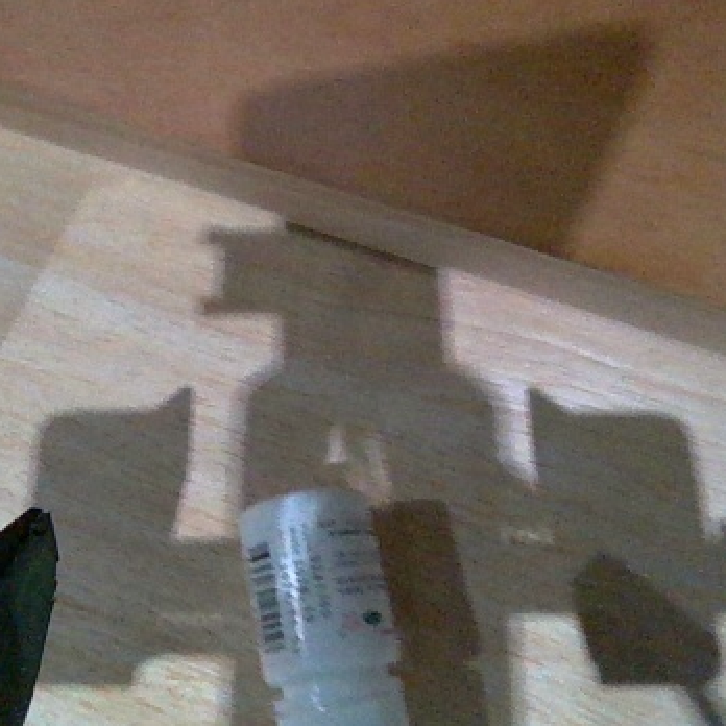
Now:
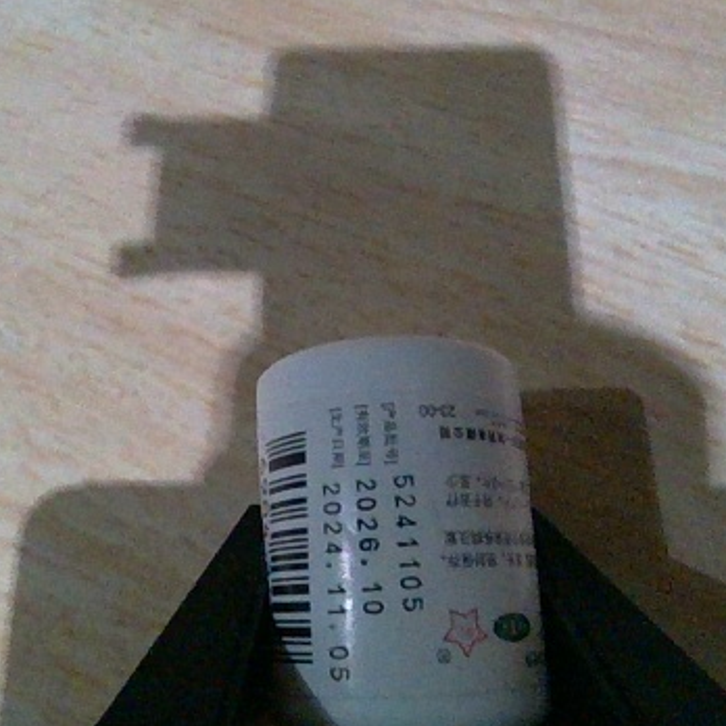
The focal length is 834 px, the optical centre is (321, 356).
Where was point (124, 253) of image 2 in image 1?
[162, 466]
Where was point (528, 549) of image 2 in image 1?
on the gripper
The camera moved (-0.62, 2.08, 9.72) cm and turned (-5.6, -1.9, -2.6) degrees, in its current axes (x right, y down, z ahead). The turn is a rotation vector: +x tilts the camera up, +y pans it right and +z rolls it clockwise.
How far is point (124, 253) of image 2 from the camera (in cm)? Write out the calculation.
In image 1: (162, 466)
Lens distortion: small
Corrected for the turn = (162, 466) rotated by (5.6, 1.9, 2.6) degrees = (189, 377)
Parallax in y = 377 - 253 = 124 px
Pixels from centre = 377 - 356 = 21 px
Depth = (focal length * move down - pixels from centre * move ahead) / parallax = (834 * 2.08 - 21 * 9.72) / 124 = (1734.72 - 204.12) / 124 = 1530.6 / 124 = 12.3 cm
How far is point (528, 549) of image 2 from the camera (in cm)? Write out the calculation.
In image 1: it moves with the camera, so can't triangulate
Depth by eye ≈ 8.5 cm
